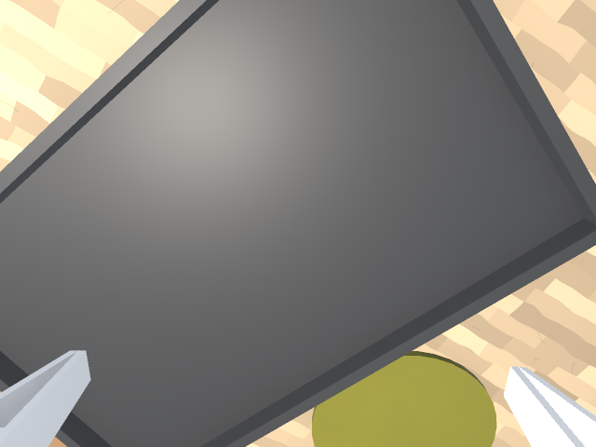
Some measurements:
Which is closer: point (244, 347), point (477, 20)?
point (477, 20)
Tell me which of the coaster at (409, 408) and point (347, 48) is more distant from the lens.
the coaster at (409, 408)
What's the camera's distance to the tray at (278, 210)?
approx. 19.4 centimeters
How far is the tray at (278, 210) from the coaster at (409, 408)?
approx. 13.4 centimeters
the depth at point (404, 413)?
approx. 23.1 centimeters
Say which is more distant from the camera: point (22, 90) or point (248, 400).
point (248, 400)
Tell me the distance from the viewpoint to point (285, 272).
approx. 20.5 centimeters
How distant is point (248, 400) from point (22, 90)?
approx. 19.0 centimeters
